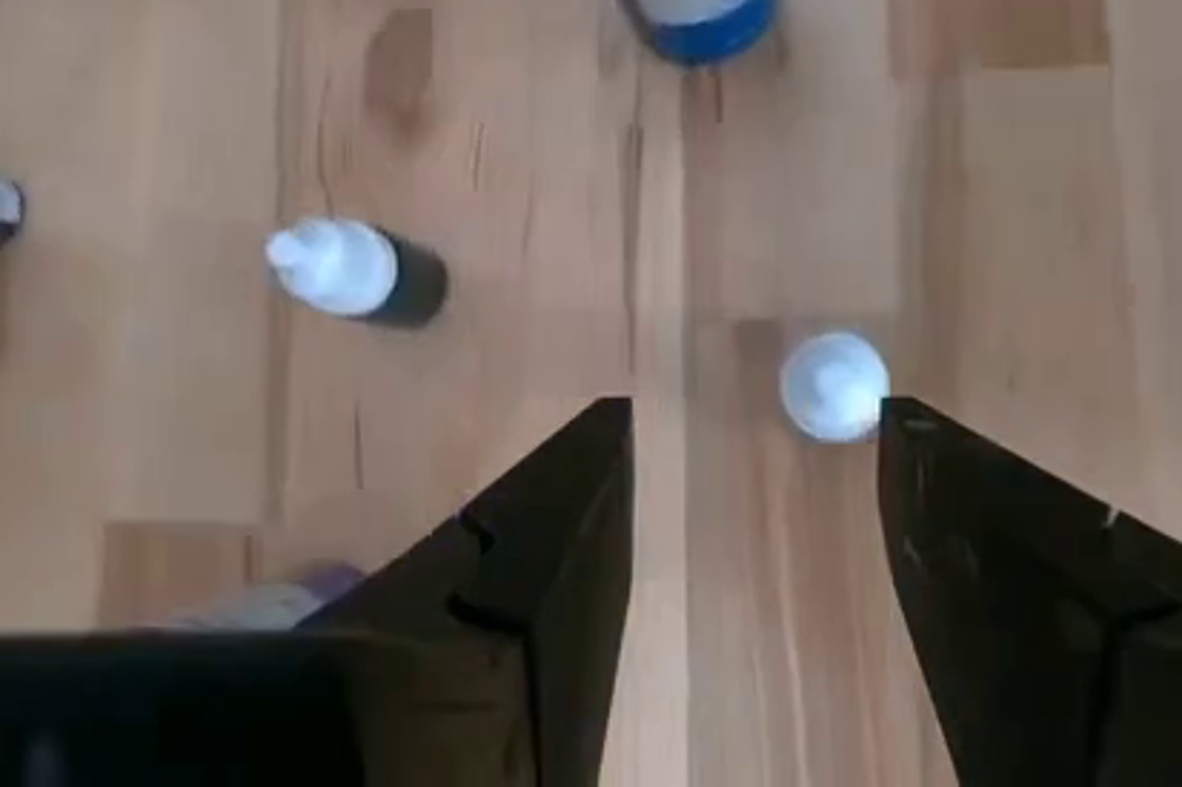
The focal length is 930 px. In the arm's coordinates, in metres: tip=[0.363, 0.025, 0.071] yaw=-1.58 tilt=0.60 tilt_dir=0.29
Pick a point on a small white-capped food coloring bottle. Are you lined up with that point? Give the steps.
Small white-capped food coloring bottle: at (837, 387)
Spot straight below the gripper: (807, 448)
Gap right in the picture ≈ 0.007 m
Gap up in the picture ≈ 0.008 m
Picture right, in the arm's axes = (cos(yaw), sin(yaw)) = (cos(-1.58), sin(-1.58)) = (-0.009, -1.000)
Picture up, in the arm's axes = (-sin(yaw), cos(yaw)) = (1.000, -0.009)
Move = gap right × picture right + gap up × picture up = 0.007 × (-0.009, -1.000) + 0.008 × (1.000, -0.009) = (0.008, -0.007) m
New position = tip + move = (0.363, 0.025) + (0.008, -0.007) = (0.371, 0.018) m
Length of the move = √(0.008² + (-0.007)²) = 0.011 m
Lined up (within 0.02 m)? 0.011 < 0.02, so yes
